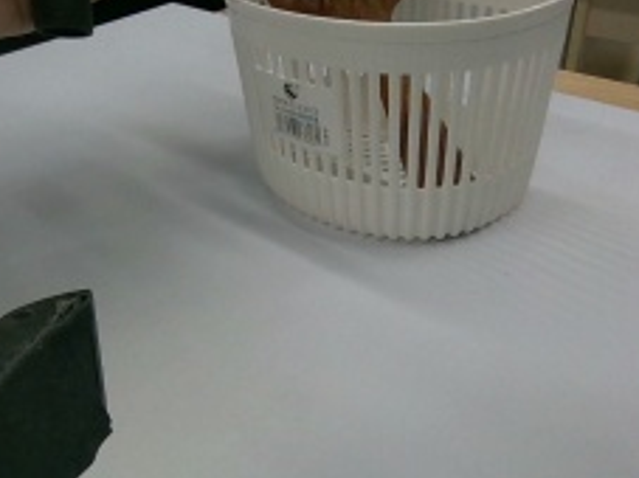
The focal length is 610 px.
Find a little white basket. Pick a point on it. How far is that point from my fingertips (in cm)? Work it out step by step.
Where the fingertips would meet: at (373, 310), depth ≈ 11.2 cm
Little white basket: at (403, 164), depth ≈ 26.2 cm
Ahead = object depth - fingertip depth = 26.2 - 11.2 = 15.0 cm
Right of the fingertips ≈ 2.5 cm
Down from the fingertips ≈ -5.4 cm
Straight-line distance = √(ahead² + right² + down²) = √(15.0² + 2.5² + (-5.4)²) = 16.1 cm
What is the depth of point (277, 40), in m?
0.25
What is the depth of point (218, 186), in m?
0.34
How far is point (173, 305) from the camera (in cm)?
26.0
